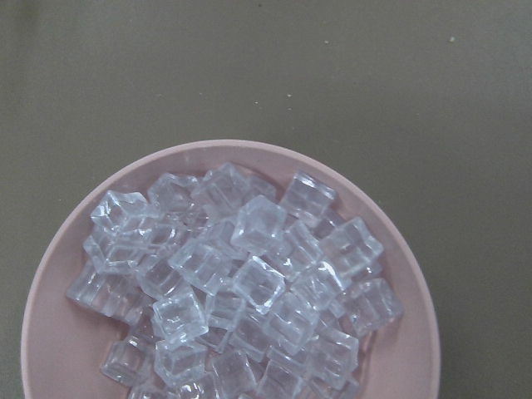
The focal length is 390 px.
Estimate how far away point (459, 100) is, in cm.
28.3
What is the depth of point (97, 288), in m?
0.218
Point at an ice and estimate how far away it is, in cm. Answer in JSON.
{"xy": [258, 283], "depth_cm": 21.7}
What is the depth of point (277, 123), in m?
0.290
